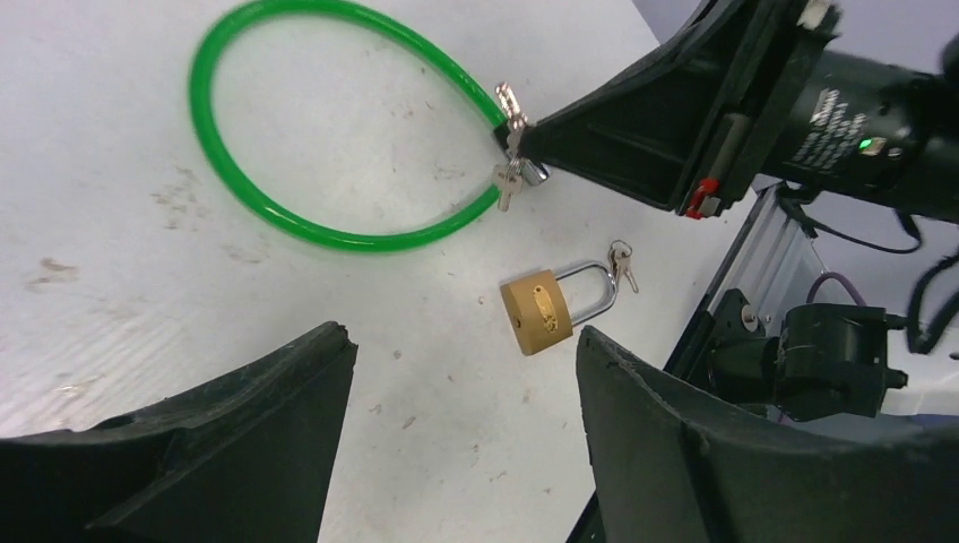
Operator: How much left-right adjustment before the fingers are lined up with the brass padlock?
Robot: I'd say 47 millimeters to the right.
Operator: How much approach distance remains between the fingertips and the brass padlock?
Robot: The brass padlock is 142 millimeters ahead.
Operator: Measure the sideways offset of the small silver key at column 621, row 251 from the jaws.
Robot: Just about 137 millimeters to the right.
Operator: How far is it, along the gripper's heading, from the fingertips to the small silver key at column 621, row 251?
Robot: About 226 millimeters.
